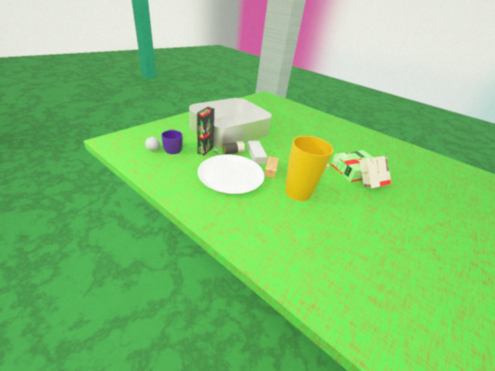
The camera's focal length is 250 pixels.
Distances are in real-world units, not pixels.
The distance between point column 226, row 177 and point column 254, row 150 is 6 in.
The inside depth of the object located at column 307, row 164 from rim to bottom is 5 in.
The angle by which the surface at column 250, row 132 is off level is 90°.
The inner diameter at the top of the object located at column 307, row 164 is 3 in.
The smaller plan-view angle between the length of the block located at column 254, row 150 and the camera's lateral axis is 77°.
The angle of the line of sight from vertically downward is 52°.
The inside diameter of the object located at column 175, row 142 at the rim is 2 in.
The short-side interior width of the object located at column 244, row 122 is 8 in.
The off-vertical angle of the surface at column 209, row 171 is 89°.
